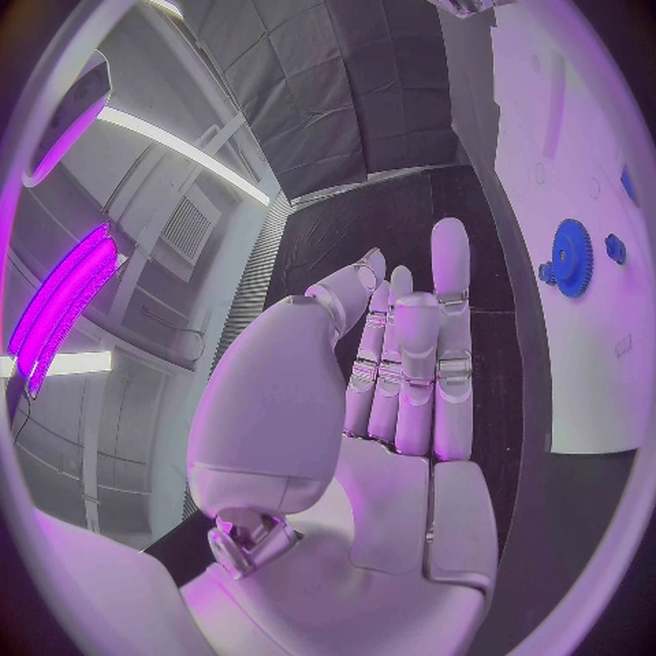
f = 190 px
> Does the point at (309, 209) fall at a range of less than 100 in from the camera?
Yes.
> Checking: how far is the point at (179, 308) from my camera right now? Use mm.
About 1449 mm.
